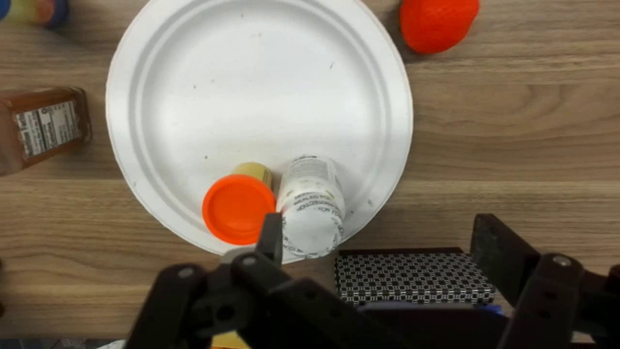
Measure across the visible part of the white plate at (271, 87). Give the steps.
Real span ~ 21.7 cm
Opposite edges: (108, 127), (412, 127)
Apparent span = 412 - 108 = 304 px
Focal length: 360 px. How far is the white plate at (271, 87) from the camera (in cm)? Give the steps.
Distance from the camera = focal length * real span / apparent span = 360 * 21.7 / 304 = 25.7 cm
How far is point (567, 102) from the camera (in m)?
0.27
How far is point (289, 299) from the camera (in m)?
0.09
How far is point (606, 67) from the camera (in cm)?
25.7
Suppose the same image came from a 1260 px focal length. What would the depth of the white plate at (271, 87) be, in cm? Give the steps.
Distance from the camera = focal length * real span / apparent span = 1260 * 21.7 / 304 = 89.9 cm
